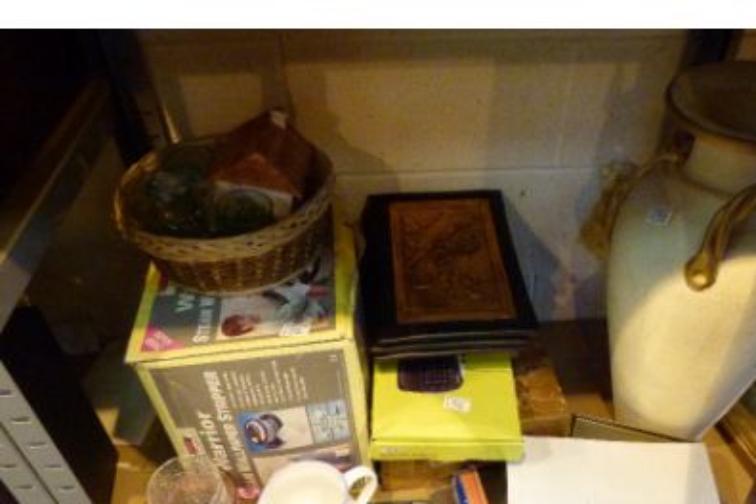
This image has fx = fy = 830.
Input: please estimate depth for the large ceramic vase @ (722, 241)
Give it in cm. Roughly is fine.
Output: 97
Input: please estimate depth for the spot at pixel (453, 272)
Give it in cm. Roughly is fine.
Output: 119
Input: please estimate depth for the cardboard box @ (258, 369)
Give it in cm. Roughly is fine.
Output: 103
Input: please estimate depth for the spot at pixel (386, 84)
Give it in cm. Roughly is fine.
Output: 120
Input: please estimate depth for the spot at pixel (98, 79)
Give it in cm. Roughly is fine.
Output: 111
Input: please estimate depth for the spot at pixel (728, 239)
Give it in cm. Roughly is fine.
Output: 98
